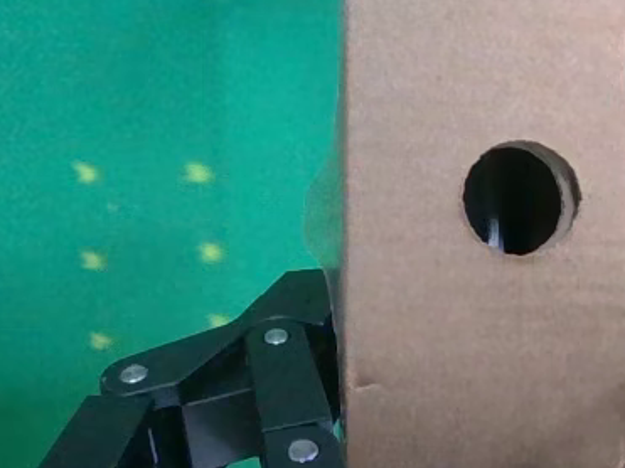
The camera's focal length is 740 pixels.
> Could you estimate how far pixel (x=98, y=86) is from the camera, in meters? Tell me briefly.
Relative to the camera, pixel (x=98, y=86) sits at a depth of 0.555 m.
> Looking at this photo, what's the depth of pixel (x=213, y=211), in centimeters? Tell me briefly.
Pixel (x=213, y=211) sits 54.3 cm from the camera.
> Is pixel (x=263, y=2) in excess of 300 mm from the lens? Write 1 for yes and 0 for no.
1
